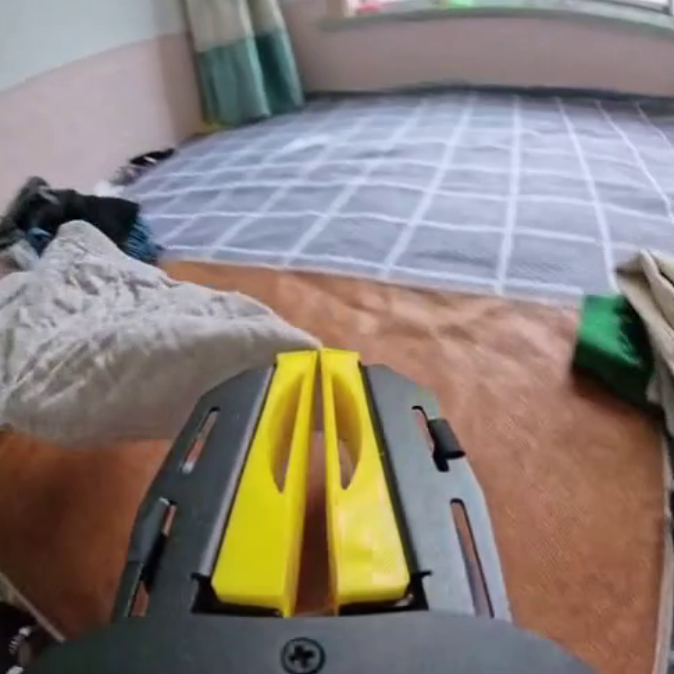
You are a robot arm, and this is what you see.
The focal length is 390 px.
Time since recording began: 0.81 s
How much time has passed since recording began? 0.81 s have passed since recording began.
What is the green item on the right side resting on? The green item is resting on the orange-brown surface.
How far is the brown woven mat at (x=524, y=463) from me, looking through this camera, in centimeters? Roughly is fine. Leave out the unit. 37
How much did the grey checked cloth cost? I can't tell the price of the grey checked cloth from a photo.
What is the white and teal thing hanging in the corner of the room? It is a curtain.
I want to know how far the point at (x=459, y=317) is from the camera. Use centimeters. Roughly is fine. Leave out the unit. 55
